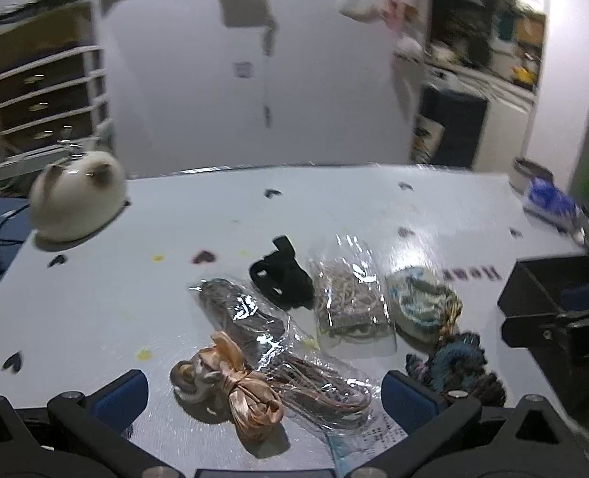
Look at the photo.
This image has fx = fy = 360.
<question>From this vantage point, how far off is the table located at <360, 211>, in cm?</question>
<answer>~55.3 cm</answer>
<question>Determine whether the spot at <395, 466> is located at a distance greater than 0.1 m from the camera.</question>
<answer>No</answer>
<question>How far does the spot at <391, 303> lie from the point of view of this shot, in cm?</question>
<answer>~34.6 cm</answer>
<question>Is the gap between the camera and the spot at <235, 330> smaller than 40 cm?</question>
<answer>Yes</answer>
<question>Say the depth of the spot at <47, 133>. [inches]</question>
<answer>~32.9 in</answer>
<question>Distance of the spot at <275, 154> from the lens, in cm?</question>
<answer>~128.1 cm</answer>
